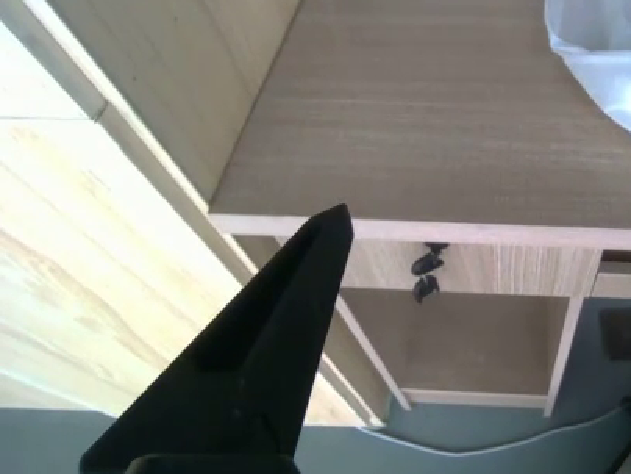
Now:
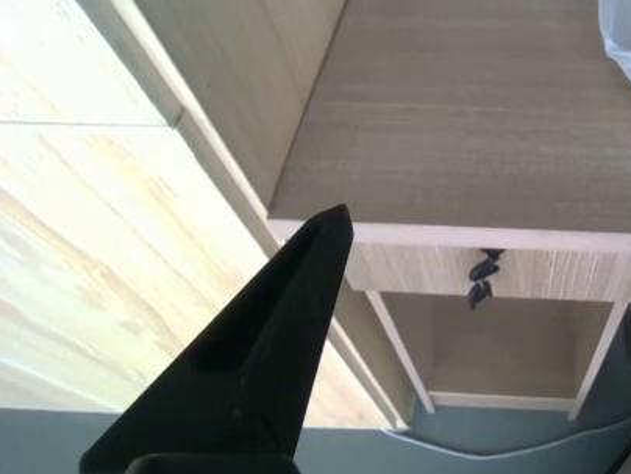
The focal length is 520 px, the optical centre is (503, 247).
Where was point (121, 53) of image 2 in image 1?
[30, 46]
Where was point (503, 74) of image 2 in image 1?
[453, 70]
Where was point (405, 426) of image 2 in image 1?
[380, 423]
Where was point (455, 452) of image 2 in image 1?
[430, 449]
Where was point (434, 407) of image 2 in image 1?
[410, 404]
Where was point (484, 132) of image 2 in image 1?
[430, 127]
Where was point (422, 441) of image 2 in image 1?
[398, 439]
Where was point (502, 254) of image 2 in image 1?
[445, 248]
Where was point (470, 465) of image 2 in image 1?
[445, 462]
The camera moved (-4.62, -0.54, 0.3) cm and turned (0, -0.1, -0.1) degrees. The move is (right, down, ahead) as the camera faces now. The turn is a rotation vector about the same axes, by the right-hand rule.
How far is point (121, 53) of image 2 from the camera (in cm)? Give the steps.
Match in image 1: (30, 46)
Lens distortion: too large to triangulate
Depth by eye ≈ 25.2 cm
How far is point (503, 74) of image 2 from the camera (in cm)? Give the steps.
Match in image 1: (453, 70)
Lens distortion: small
With the camera's turn undone = (453, 70) rotated by (0, 0.1, 0.1) degrees = (454, 70)
Shift in x = 454 - 503 = -49 px
Pixels from centre = 454 - 503 = -49 px
Depth = (focal length × move right - pixels from centre × move ahead) / shift = (520 × (-4.62) - (-49) × 0.3) / (-49) = (-2402.4 - (-14.7)) / (-49) = -2387.7 / (-49) = 48.7 cm
